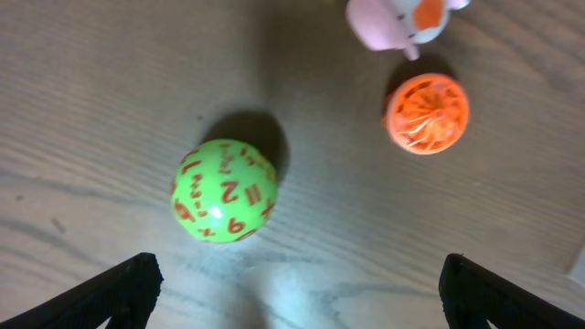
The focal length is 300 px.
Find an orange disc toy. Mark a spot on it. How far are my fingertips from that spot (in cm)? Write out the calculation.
Where the fingertips would meet: at (291, 270), depth ≈ 9.5 cm
Orange disc toy: at (427, 110), depth ≈ 18.8 cm
Forward = object depth - fingertip depth = 18.8 - 9.5 = 9.3 cm
Right of the fingertips ≈ 8.5 cm
Down from the fingertips ≈ -6.9 cm
Straight-line distance = √(forward² + right² + down²) = √(9.3² + 8.5² + (-6.9)²) = 14.4 cm
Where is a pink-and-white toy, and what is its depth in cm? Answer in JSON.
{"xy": [395, 24], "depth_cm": 16.2}
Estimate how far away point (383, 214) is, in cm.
23.3
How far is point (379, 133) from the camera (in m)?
0.218
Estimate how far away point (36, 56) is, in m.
0.205
